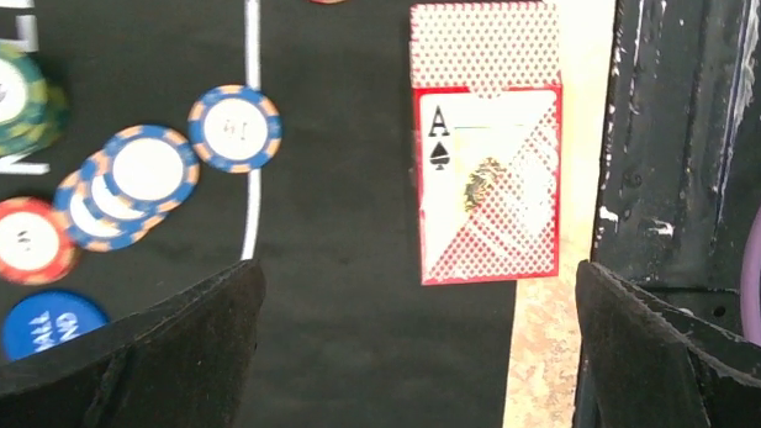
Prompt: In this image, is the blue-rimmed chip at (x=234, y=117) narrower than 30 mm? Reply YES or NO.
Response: NO

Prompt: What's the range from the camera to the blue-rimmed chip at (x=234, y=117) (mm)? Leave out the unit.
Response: 238

